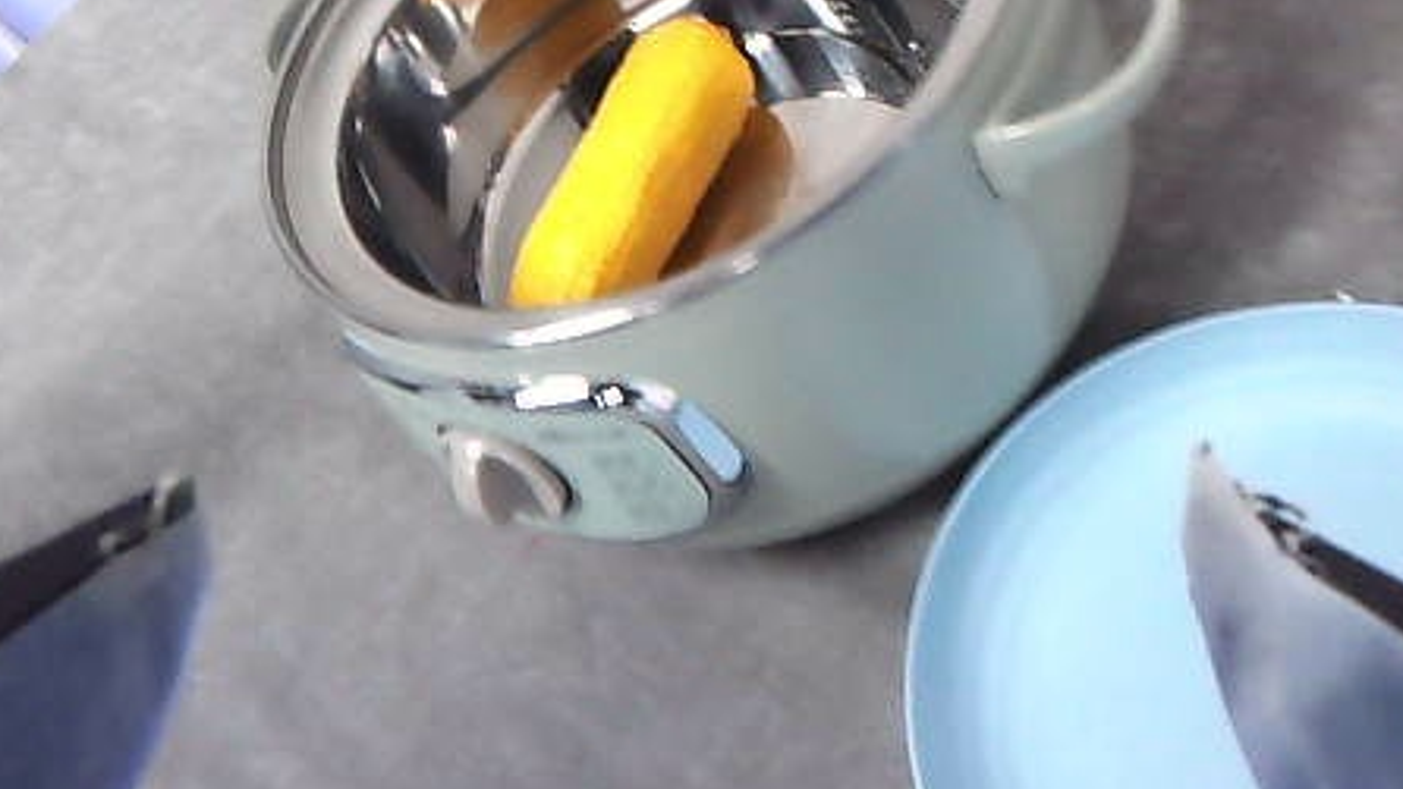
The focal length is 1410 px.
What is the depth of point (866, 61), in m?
0.485
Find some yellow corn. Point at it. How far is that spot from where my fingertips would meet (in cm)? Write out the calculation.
Where the fingertips would meet: pixel (707, 517), depth: about 13.4 cm
Yellow corn: pixel (614, 215), depth: about 42.4 cm
Forward = object depth - fingertip depth = 42.4 - 13.4 = 29.0 cm
Right of the fingertips: about -2.8 cm
Down from the fingertips: about -3.5 cm
Straight-line distance = sqrt(forward^2 + right^2 + down^2) = sqrt(29.0^2 + (-2.8)^2 + (-3.5)^2) = 29.3 cm
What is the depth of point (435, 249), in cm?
45.3
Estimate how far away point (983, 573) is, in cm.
38.7
